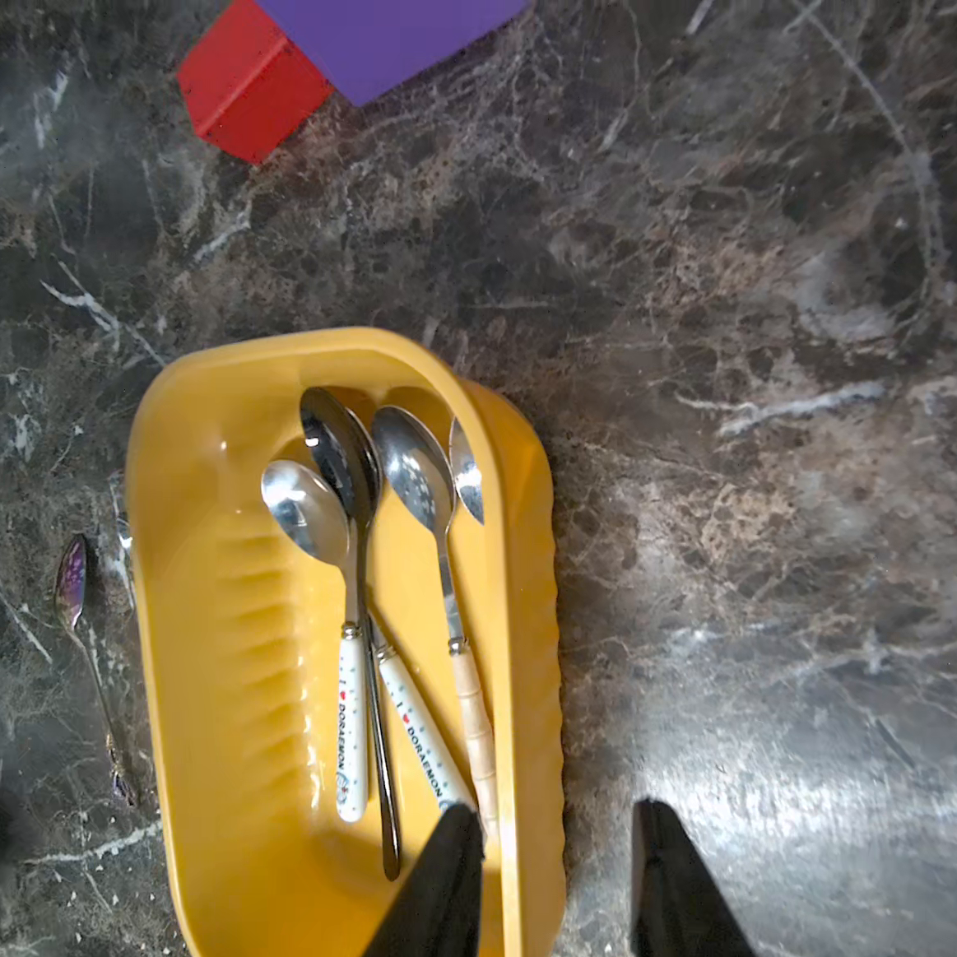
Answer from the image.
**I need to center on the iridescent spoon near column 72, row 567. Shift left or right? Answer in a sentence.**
The side of the gripper that the iridescent spoon near column 72, row 567 is on is the left.

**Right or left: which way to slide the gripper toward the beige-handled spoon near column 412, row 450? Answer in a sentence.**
The side of the gripper that the beige-handled spoon near column 412, row 450 is on is the left.

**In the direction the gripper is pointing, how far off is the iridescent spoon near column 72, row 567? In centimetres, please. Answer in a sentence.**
Along the tool axis, the iridescent spoon near column 72, row 567 sits beyond the tool tip by 22.2 cm.

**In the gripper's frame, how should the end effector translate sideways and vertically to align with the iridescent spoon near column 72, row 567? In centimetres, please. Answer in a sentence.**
In the gripper's frame, pointing the fingers straight at the iridescent spoon near column 72, row 567 calls for a shift of 29.4 cm to the left and 9.4 cm down.

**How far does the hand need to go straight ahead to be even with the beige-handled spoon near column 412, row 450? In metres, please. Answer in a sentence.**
The gripper's remaining advance to be level with the beige-handled spoon near column 412, row 450 is 0.133 m.

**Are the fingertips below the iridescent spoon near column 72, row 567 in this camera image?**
Yes.

